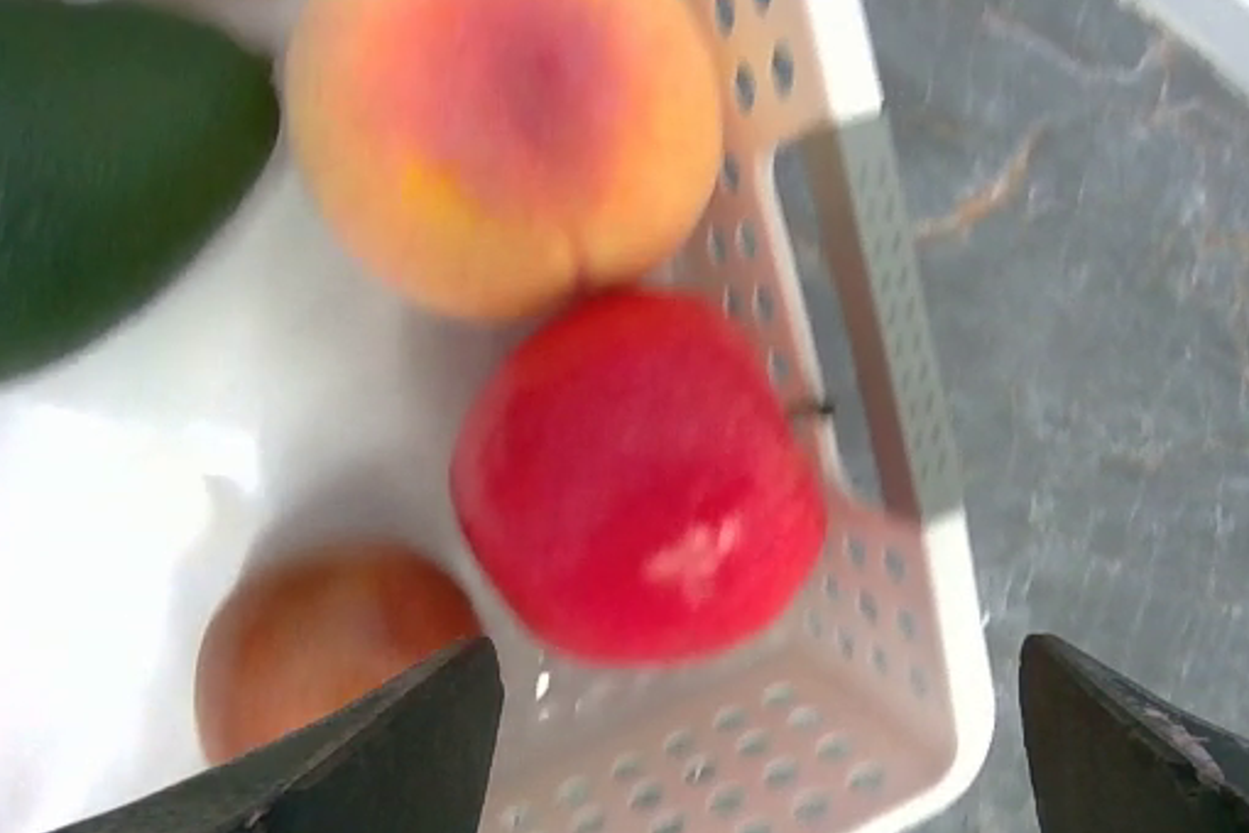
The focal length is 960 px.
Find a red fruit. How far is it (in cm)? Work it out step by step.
Position in the image: (637, 493)
Edges: (550, 323), (713, 650)
Size in pixels = sqrt((713 - 550)**2 + (650 - 323)**2) = 365 px
True size ~ 7.1 cm
Distance from the camera = focal length * true size / size in pixels = 960 * 7.1 / 365 = 18.7 cm
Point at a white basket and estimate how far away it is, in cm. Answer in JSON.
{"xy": [664, 799], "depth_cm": 23.5}
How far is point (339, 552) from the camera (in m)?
0.198
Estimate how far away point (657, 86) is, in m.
0.166
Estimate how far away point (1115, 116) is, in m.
0.294
